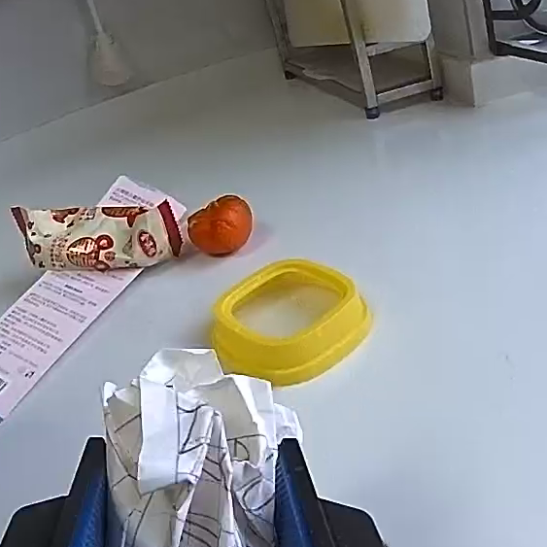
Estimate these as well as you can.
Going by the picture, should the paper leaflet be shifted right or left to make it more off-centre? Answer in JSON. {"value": "left"}
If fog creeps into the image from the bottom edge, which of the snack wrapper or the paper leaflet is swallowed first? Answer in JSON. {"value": "the paper leaflet"}
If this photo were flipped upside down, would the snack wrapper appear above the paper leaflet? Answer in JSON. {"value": "no"}
